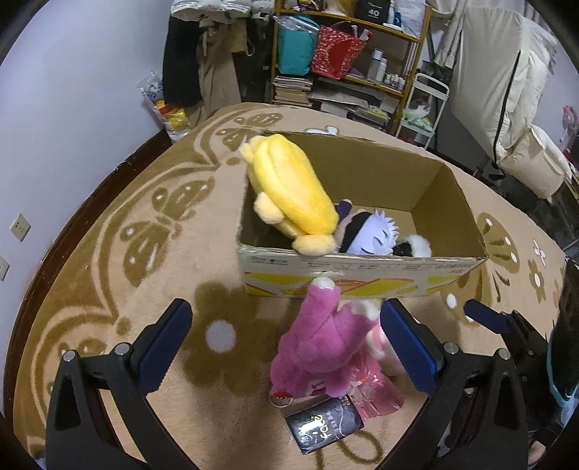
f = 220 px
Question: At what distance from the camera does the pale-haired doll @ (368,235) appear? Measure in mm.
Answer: ~228 millimetres

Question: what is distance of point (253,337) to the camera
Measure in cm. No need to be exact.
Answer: ~21 centimetres

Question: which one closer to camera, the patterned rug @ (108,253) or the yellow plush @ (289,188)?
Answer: the yellow plush

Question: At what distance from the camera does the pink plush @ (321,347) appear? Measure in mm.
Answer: ~136 millimetres

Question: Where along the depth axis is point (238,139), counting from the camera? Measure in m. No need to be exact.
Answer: ~0.42 metres

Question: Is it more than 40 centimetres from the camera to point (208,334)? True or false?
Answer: false

